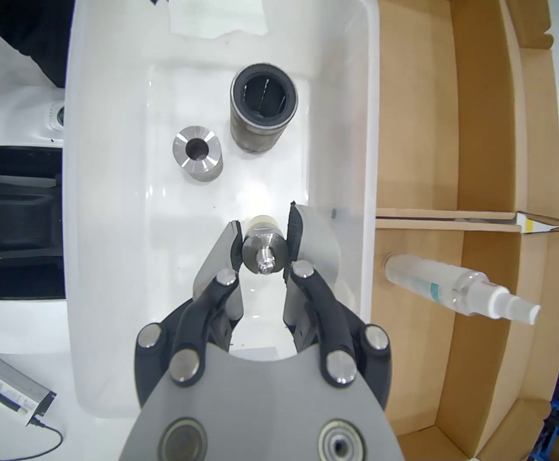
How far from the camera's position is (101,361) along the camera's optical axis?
5.66 inches

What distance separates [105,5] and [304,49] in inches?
6.17

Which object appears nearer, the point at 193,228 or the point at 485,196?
the point at 193,228

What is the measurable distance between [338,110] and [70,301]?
0.241 metres

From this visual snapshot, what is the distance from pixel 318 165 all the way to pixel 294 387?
0.201 meters

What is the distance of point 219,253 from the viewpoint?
0.103m

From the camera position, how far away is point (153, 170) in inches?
8.04

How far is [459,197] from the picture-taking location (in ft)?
0.868

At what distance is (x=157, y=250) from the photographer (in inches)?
8.18

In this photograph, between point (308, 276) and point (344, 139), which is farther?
point (344, 139)

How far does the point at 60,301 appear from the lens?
0.381 meters

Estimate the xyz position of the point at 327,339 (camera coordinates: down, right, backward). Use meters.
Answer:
(0.037, 0.016, -0.064)

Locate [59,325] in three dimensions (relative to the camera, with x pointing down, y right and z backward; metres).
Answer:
(0.214, -0.435, -0.382)

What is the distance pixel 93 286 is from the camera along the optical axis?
142 mm

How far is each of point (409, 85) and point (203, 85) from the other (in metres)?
0.244

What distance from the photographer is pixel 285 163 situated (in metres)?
0.229

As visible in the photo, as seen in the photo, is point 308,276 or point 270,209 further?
point 270,209

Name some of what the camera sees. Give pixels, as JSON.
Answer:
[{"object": "clear tray", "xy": [108, 283]}, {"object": "dark tube", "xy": [262, 109]}, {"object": "steel ring", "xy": [197, 152]}]
